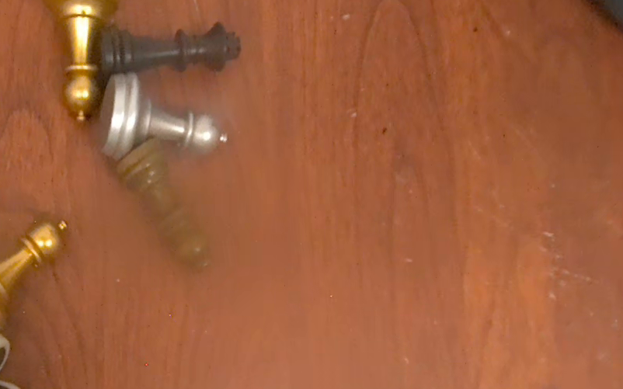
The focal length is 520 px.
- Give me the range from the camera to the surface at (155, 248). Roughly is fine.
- I'd estimate 175 mm.
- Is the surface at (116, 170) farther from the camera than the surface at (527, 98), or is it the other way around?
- It's the surface at (527, 98).
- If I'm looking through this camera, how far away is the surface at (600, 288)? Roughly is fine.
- Roughly 231 mm.
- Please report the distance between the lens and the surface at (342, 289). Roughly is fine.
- I'd say 197 mm.
